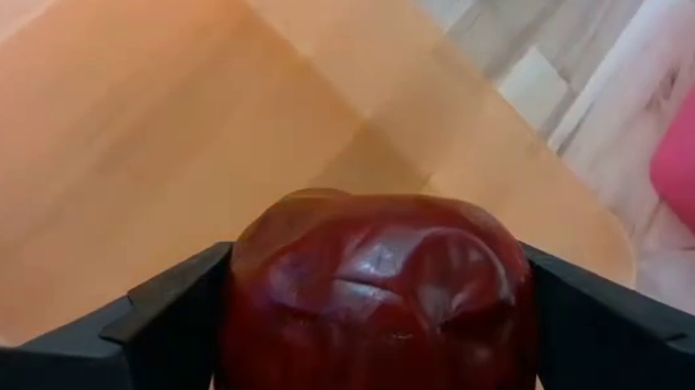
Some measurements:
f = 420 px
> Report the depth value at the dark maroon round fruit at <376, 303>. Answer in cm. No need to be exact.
7 cm
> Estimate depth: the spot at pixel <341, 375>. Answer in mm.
71 mm
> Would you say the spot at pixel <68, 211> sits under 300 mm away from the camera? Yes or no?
Yes
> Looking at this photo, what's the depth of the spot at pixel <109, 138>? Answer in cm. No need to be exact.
17 cm
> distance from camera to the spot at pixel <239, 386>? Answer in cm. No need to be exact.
8 cm
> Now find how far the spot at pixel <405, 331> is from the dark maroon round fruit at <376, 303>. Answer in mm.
7 mm
